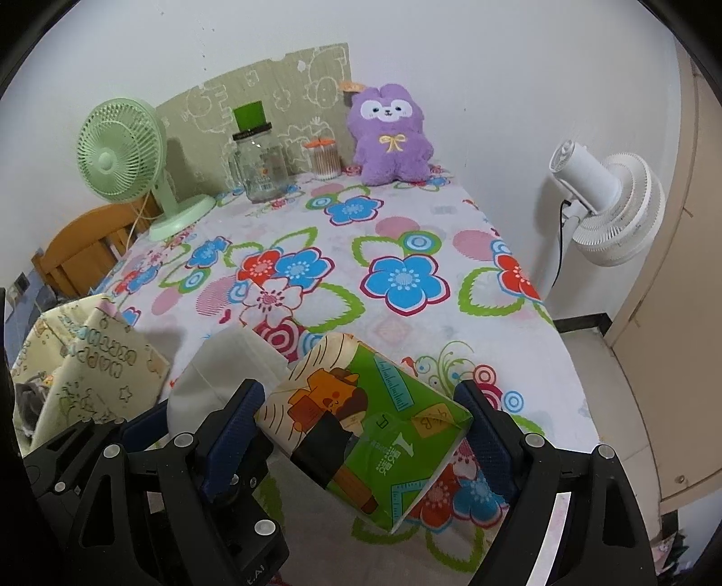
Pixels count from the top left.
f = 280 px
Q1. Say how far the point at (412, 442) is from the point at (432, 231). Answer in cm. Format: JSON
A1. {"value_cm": 26.8}

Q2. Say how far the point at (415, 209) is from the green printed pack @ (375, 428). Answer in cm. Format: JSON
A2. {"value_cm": 32.2}

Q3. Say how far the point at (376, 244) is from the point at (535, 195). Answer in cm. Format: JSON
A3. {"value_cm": 55.3}

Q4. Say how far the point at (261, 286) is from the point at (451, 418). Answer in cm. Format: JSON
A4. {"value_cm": 24.1}

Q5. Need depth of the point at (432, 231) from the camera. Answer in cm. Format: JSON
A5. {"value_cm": 30.8}

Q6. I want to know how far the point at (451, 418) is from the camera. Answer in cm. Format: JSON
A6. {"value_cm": 9.0}

